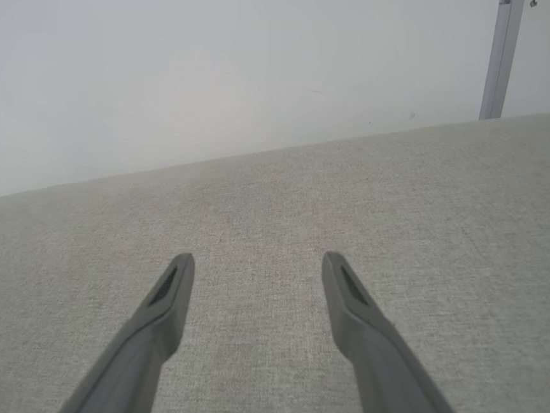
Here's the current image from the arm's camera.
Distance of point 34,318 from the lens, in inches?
8.0 in.
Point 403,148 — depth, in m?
0.314 m.
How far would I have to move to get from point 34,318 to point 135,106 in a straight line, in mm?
370 mm.
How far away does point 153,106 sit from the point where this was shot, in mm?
483 mm.
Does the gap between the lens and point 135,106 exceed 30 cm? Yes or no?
Yes.
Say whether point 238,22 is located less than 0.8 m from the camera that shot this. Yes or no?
Yes.
